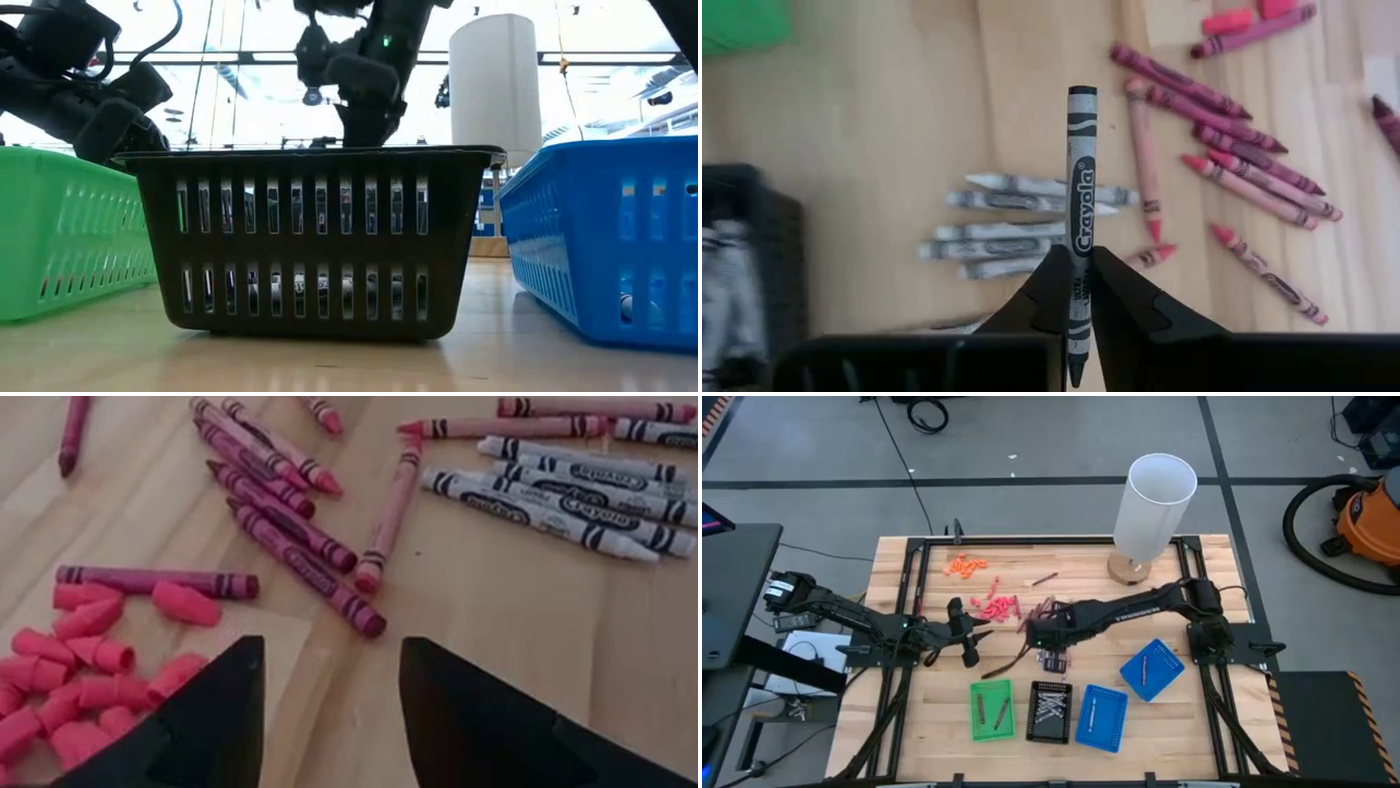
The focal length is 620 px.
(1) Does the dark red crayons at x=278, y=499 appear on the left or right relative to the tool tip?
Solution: Left
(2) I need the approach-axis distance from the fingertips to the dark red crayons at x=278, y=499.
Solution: ~15.8 centimeters
